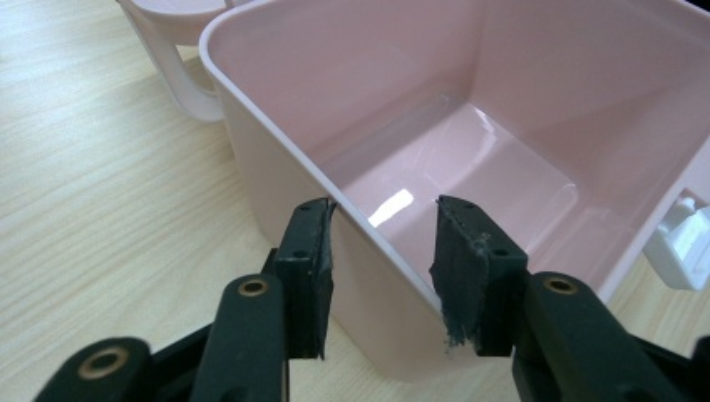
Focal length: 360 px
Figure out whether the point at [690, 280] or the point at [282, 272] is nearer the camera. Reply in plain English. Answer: Going with the point at [282, 272].
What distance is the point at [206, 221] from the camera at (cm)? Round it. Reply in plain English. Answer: Maybe 23 cm.
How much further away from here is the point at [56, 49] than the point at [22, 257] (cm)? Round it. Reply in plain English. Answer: by 9 cm
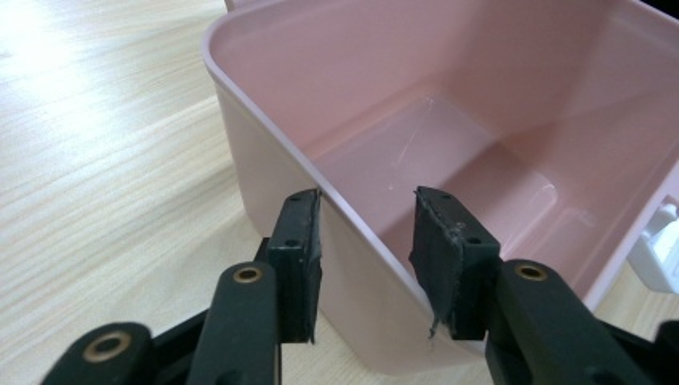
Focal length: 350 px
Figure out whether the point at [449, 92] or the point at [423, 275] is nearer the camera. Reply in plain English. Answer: Going with the point at [423, 275].
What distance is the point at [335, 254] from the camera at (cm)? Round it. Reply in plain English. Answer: Maybe 12 cm.
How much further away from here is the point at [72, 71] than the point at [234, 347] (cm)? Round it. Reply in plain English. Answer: by 23 cm
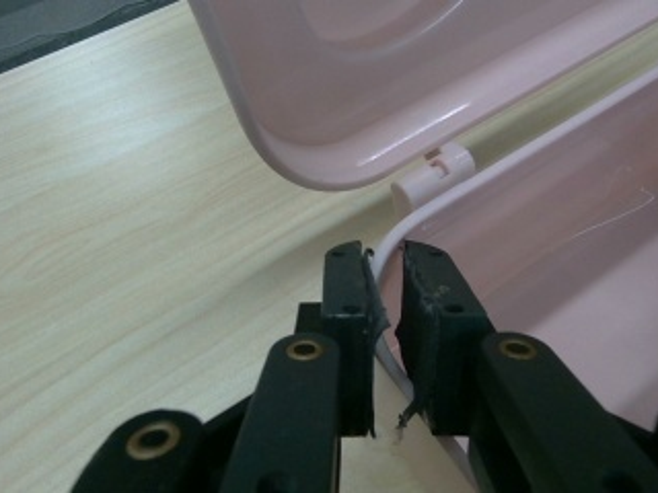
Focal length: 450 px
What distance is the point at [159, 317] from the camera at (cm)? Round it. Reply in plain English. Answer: Maybe 23 cm.
